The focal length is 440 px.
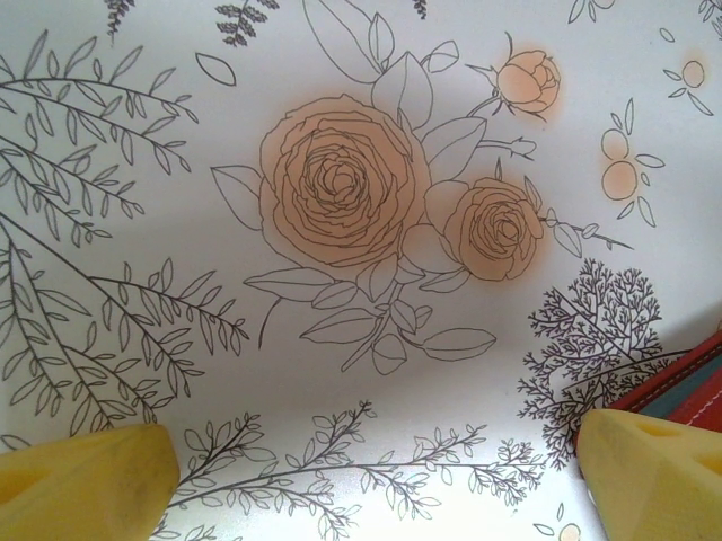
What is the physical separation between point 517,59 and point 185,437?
0.12m

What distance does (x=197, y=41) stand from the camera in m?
0.09

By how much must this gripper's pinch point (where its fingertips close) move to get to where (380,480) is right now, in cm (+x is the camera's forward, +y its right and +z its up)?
(1.3, 0.2, -1.7)

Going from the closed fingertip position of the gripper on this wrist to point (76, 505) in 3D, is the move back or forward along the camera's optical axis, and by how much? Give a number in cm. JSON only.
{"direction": "back", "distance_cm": 2.7}

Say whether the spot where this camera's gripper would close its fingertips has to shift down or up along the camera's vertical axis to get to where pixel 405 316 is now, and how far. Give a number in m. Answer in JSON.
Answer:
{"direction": "up", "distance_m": 0.023}

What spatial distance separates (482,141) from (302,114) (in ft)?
0.15

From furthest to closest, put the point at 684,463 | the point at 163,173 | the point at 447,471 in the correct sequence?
the point at 447,471, the point at 163,173, the point at 684,463

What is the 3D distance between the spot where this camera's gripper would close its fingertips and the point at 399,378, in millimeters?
17

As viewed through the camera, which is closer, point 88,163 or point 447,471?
point 88,163

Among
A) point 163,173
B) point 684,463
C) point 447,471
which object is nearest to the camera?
point 684,463

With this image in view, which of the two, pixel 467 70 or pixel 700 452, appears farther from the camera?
pixel 467 70

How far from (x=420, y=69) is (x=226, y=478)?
0.342 ft

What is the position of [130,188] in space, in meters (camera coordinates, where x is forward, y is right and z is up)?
(0.088, -0.048, 0.017)

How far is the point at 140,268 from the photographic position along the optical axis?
9.0 centimetres

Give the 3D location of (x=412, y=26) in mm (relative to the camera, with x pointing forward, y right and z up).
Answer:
(104, 11, 58)

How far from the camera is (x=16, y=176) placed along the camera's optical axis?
83 millimetres

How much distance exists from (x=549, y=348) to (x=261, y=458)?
8.0 cm

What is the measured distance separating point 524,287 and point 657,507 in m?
0.06

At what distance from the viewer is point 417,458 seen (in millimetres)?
109

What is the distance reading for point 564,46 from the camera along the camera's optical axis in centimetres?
11.7

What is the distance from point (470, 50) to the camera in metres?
0.11

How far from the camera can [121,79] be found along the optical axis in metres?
0.09

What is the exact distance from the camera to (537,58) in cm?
11.4

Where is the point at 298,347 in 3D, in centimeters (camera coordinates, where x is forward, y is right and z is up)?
(10.0, -1.5, -1.7)

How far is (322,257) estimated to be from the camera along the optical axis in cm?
10.0

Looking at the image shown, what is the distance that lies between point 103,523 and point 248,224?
60 millimetres
